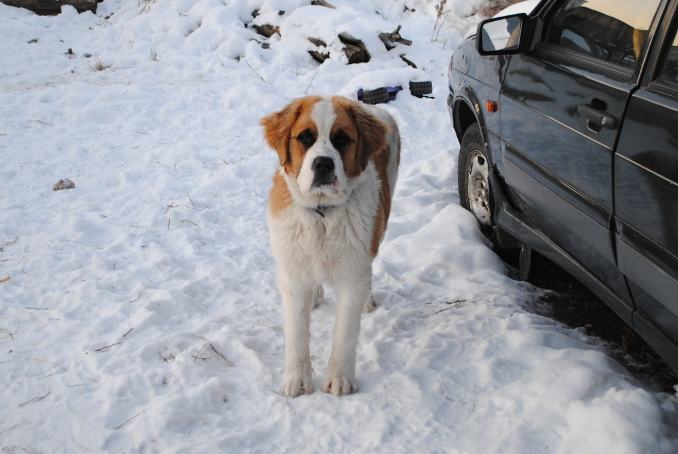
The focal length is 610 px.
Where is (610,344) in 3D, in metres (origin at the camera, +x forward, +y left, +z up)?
(3.71, -1.63, -0.70)

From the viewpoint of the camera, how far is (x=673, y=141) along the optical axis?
7.66ft

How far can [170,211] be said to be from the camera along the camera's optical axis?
17.2 ft

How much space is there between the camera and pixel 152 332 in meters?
3.63

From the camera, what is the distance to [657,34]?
104 inches

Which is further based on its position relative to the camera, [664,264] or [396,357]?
[396,357]

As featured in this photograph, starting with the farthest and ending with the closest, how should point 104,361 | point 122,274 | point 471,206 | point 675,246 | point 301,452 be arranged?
1. point 471,206
2. point 122,274
3. point 104,361
4. point 301,452
5. point 675,246

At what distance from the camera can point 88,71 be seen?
881 centimetres

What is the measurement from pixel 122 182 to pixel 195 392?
10.4ft

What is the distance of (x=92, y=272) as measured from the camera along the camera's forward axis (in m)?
4.25

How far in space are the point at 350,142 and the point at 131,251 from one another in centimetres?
217

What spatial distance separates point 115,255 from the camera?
177 inches

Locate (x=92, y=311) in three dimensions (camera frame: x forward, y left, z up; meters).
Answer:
(3.83, 1.57, -0.53)

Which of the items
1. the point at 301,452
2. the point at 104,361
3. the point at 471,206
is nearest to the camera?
the point at 301,452

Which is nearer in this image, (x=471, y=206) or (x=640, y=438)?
(x=640, y=438)

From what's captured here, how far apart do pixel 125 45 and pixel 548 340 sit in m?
8.73

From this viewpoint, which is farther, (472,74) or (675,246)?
(472,74)

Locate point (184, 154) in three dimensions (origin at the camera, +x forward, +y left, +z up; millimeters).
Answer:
(6403, 1657, 773)

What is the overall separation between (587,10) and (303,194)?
189 centimetres

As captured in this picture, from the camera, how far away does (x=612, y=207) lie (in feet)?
9.16

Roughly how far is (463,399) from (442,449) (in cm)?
41

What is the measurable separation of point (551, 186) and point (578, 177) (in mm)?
302

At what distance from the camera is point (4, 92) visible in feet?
25.5
